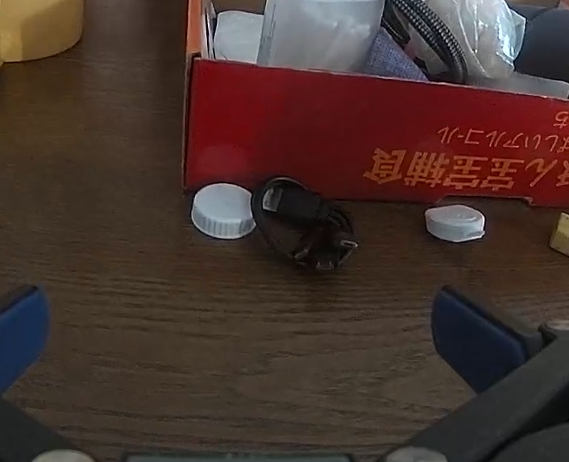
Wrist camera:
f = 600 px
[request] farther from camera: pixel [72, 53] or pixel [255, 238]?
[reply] pixel [72, 53]
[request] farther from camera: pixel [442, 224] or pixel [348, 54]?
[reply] pixel [348, 54]
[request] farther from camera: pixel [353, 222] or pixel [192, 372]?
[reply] pixel [353, 222]
